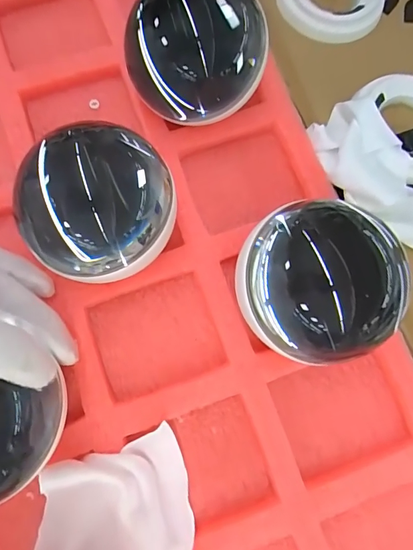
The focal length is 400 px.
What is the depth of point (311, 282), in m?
0.162
